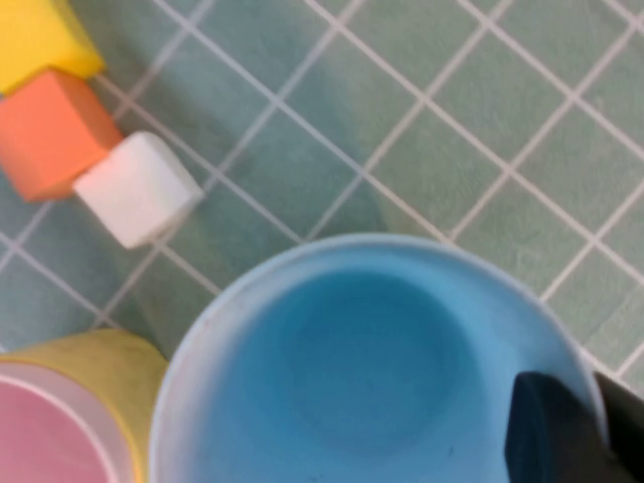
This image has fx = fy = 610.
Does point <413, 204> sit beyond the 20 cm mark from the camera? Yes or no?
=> yes
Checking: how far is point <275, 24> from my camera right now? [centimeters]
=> 25.4
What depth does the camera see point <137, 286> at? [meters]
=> 0.270
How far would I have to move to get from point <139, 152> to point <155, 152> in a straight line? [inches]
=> 0.2
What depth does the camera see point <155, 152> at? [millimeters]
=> 235
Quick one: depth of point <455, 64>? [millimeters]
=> 257
